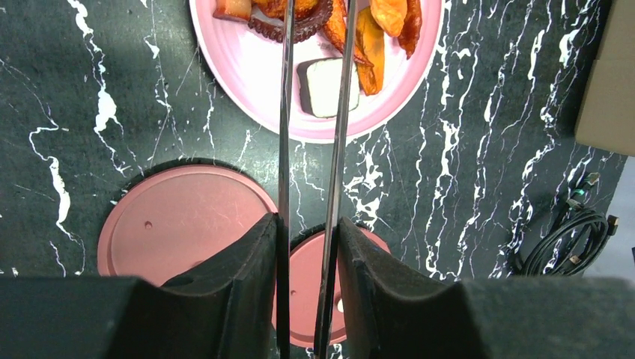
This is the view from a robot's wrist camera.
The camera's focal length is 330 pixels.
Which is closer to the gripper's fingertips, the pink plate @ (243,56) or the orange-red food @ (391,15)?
the pink plate
